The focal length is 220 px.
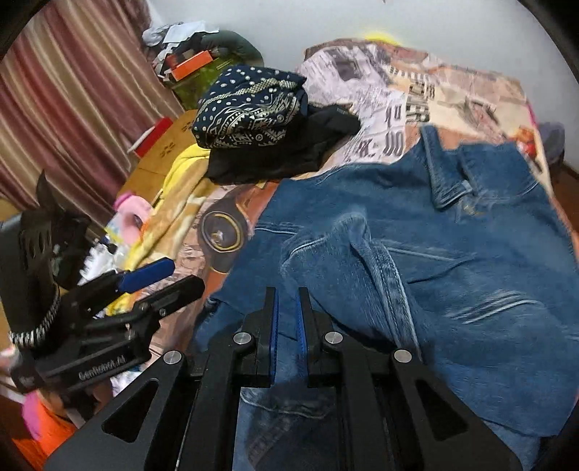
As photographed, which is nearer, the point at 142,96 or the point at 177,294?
the point at 177,294

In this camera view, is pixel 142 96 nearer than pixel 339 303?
No

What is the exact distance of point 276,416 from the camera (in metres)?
0.119

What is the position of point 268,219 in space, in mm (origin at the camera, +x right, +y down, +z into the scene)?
(-18, -26, 287)

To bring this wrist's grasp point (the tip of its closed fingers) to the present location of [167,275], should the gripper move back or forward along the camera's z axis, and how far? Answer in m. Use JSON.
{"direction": "forward", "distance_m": 0.053}

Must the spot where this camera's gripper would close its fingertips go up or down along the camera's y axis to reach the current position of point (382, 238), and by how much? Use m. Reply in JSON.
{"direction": "up", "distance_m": 0.038}

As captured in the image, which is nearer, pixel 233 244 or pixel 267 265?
pixel 267 265

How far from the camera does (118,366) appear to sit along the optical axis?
75 mm

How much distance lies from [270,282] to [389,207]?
15.2 cm

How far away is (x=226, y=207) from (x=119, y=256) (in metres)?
0.325

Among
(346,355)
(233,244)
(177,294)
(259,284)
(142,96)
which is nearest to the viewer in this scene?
(346,355)

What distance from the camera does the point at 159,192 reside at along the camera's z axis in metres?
0.585

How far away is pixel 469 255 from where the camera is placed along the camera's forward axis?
13.9 centimetres

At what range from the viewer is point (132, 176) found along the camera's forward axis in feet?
2.373

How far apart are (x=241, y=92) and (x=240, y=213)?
219 millimetres

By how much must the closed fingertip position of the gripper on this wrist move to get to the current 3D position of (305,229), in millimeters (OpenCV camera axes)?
(23, -48, 108)

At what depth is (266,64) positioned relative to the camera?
49.44 inches

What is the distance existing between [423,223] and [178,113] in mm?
1787

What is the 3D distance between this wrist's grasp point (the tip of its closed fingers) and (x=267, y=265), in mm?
109

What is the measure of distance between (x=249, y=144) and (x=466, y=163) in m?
0.317

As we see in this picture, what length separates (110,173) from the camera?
113.3cm

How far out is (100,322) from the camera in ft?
0.306

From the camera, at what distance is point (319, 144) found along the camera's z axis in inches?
13.59

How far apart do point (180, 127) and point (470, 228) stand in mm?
948

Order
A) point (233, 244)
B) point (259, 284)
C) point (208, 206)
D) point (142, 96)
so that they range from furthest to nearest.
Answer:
point (142, 96) → point (208, 206) → point (233, 244) → point (259, 284)

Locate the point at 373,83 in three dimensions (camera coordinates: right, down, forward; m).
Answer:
(0.222, -0.378, 0.413)

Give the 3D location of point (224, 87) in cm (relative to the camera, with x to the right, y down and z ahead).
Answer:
(-10.7, -28.0, 33.1)
